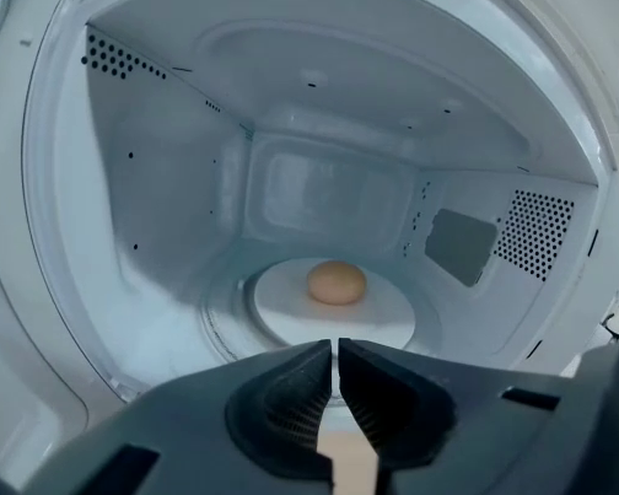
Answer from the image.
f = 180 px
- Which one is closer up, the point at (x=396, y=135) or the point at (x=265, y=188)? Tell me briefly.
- Looks like the point at (x=396, y=135).
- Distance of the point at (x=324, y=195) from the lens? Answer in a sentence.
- It's roughly 28.6 cm from the lens.
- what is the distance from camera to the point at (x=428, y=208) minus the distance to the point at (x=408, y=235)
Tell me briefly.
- Roughly -4.2 cm.
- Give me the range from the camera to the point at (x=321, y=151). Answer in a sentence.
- I'd estimate 26.2 cm.
